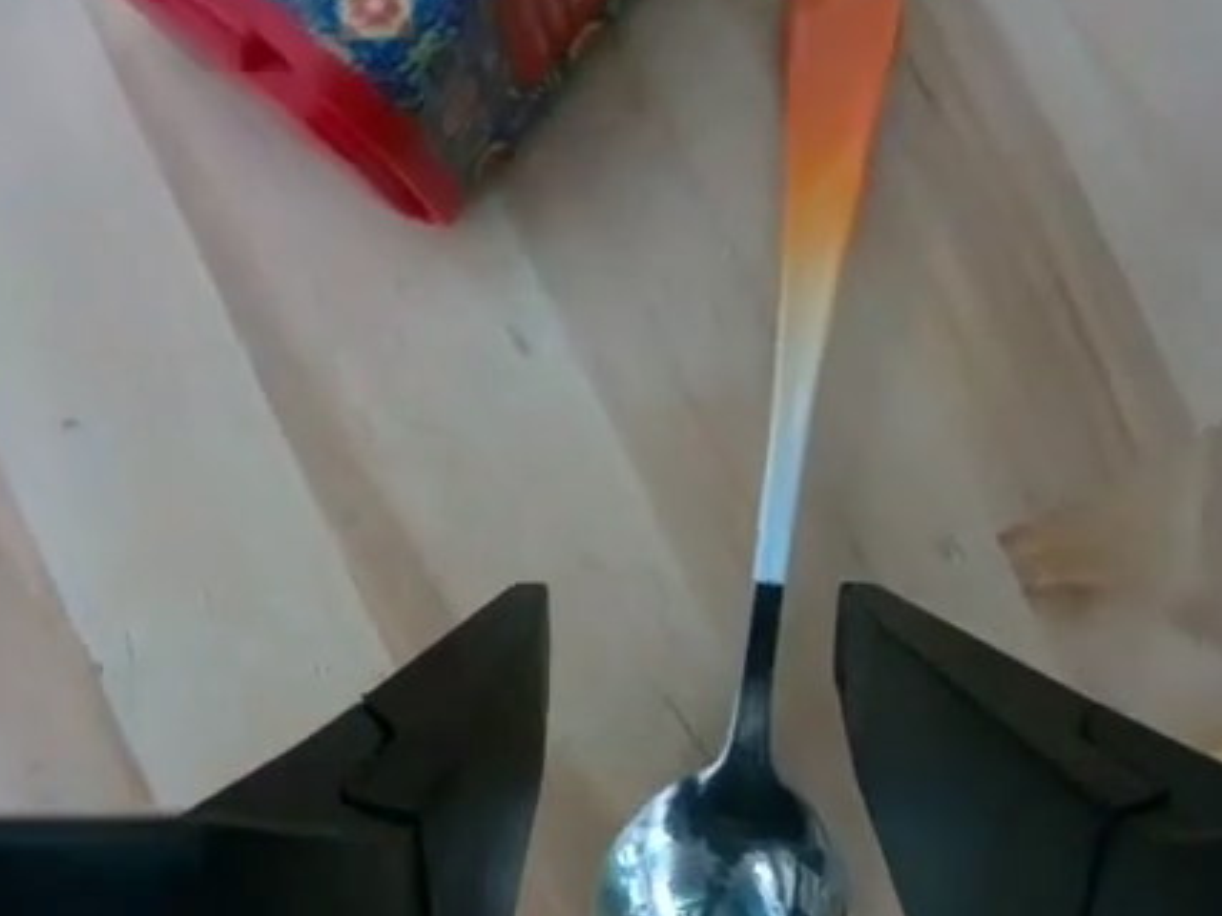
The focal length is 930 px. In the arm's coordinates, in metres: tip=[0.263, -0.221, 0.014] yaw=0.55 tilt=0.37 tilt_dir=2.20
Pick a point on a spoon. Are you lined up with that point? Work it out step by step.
Spoon: pixel (779, 508)
Spot straight below the gripper: (689, 590)
Gap right in the image ≈ 0.013 m
Gap up in the image ≈ 0.013 m
Image right, in the arm's axes = (cos(yaw), sin(yaw)) = (cos(0.55), sin(0.55)) = (0.853, 0.523)
Image up, in the arm's axes = (-sin(yaw), cos(yaw)) = (-0.523, 0.853)
Move = gap right * image right + gap up * image up = 0.013 * (0.853, 0.523) + 0.013 * (-0.523, 0.853) = (0.004, 0.018) m
New position = tip + move = (0.263, -0.221) + (0.004, 0.018) = (0.267, -0.203) m
Length of the move = sqrt(0.004^2 + 0.018^2) = 0.018 m
Lined up (within 0.02 m)? 0.018 < 0.02, so yes
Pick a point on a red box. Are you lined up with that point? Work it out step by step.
Red box: pixel (419, 38)
Spot straight below the gripper: (689, 590)
Gap right in the image ≈ -0.030 m
Gap up in the image ≈ 0.064 m
Image right, in the arm's axes = (cos(yaw), sin(yaw)) = (cos(0.55), sin(0.55)) = (0.853, 0.523)
Image up, in the arm's axes = (-sin(yaw), cos(yaw)) = (-0.523, 0.853)
Move = gap right * image right + gap up * image up = -0.030 * (0.853, 0.523) + 0.064 * (-0.523, 0.853) = (-0.059, 0.039) m
New position = tip + move = (0.263, -0.221) + (-0.059, 0.039) = (0.204, -0.182) m
Length of the move = sqrt((-0.059)^2 + 0.039^2) = 0.071 m
Lined up (within 0.02 m)? 0.071 >= 0.02, so no
